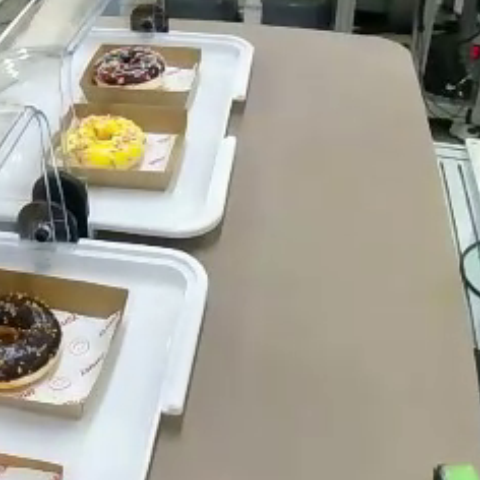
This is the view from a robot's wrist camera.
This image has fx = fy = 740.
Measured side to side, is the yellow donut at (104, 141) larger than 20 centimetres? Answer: no
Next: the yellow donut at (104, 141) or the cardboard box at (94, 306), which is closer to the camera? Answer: cardboard box
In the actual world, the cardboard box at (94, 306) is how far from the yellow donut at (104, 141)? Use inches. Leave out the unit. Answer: 9.3
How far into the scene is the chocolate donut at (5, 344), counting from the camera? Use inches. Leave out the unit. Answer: 22.6
